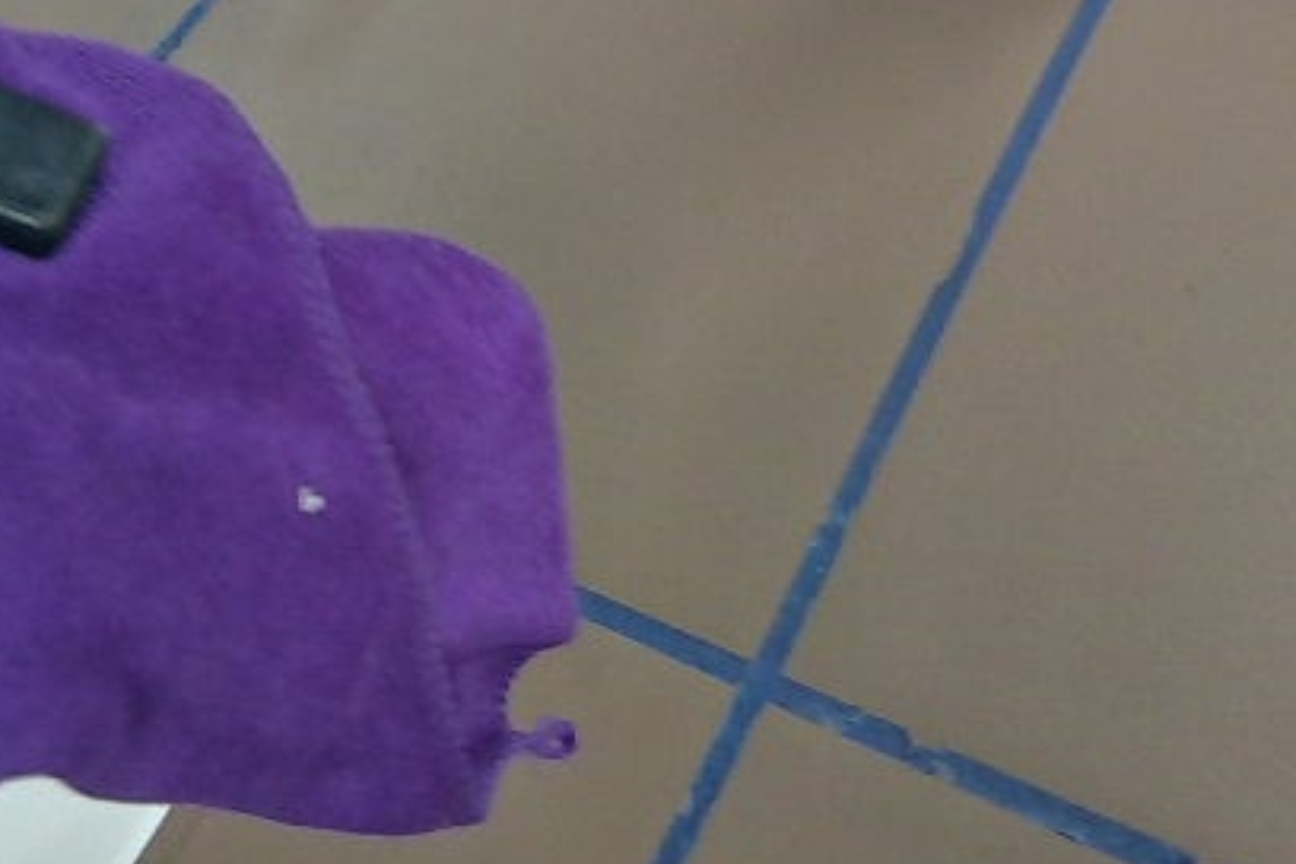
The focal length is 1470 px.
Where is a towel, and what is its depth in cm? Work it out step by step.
Pixel: (179, 509)
Endpoints: (123, 51), (206, 806)
Apparent size = √((206 - 123)² + (806 - 51)²) = 760 px
Real size ≈ 10.9 cm
Distance from the camera = focal length × real size / apparent size = 1470 × 10.9 / 760 = 21.1 cm
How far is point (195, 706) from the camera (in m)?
0.209
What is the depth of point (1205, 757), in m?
0.416
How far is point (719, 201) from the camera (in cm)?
57.6
